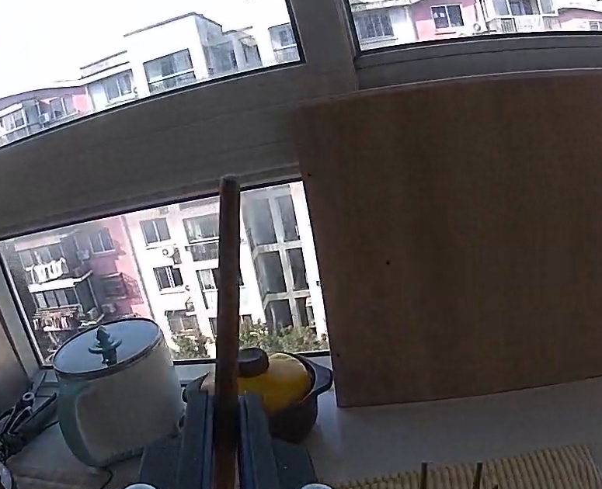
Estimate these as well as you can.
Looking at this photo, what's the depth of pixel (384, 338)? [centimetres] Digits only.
61.6
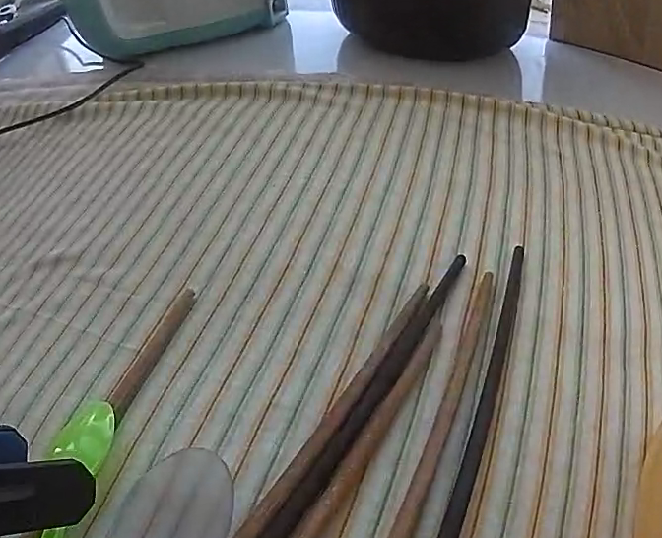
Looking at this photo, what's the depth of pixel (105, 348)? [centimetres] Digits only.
21.7
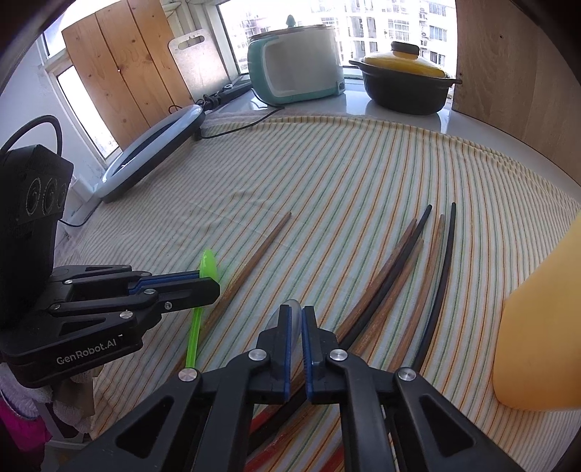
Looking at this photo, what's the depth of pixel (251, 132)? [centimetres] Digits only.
28.8
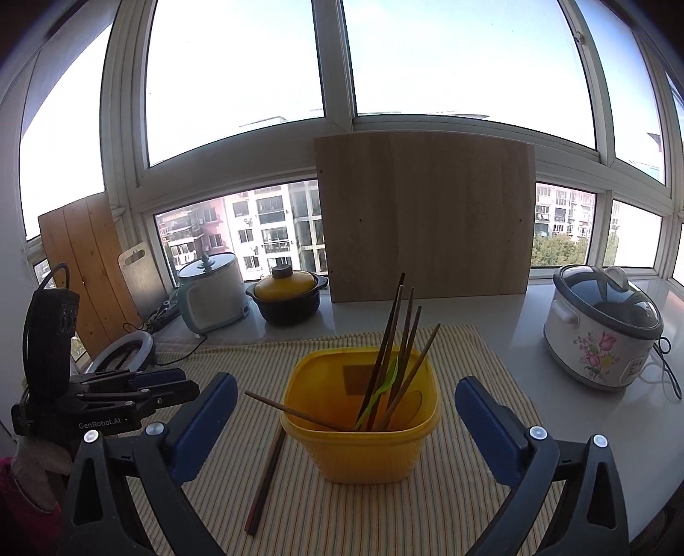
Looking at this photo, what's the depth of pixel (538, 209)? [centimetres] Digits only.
60.8
